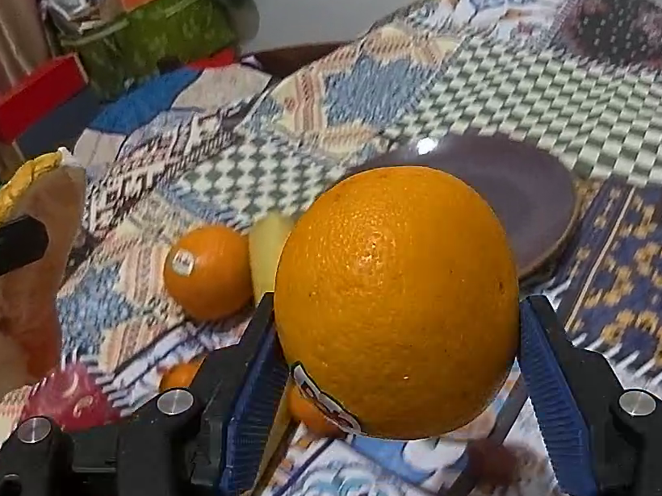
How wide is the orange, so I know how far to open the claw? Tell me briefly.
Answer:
Maybe 2.0 in.
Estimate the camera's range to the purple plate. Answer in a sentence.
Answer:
I'd say 13.2 in.
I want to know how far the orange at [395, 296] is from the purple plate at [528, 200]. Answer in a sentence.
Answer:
My estimate is 10.2 in.
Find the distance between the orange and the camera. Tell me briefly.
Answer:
Close to 3.6 in.
